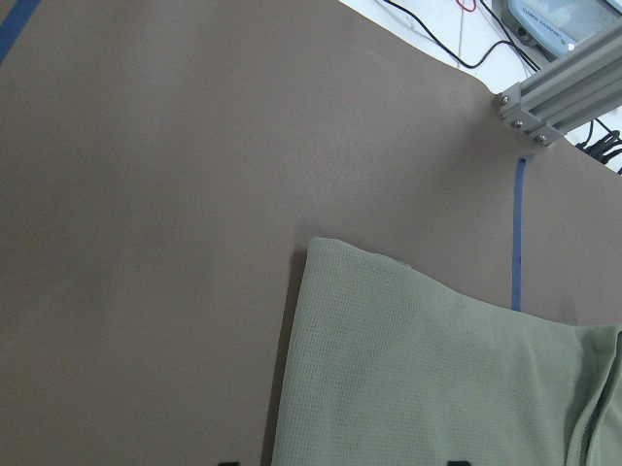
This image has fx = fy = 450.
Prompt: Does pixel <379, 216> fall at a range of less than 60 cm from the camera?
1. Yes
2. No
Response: 1.

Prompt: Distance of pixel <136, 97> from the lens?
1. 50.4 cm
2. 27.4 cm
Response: 2.

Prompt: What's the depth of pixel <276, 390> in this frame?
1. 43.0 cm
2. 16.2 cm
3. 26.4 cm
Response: 3.

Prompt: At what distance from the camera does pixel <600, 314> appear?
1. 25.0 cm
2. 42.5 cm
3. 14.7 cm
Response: 2.

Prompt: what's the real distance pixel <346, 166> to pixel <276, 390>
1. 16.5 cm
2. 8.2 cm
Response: 1.

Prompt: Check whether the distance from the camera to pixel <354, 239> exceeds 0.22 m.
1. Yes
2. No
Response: 1.

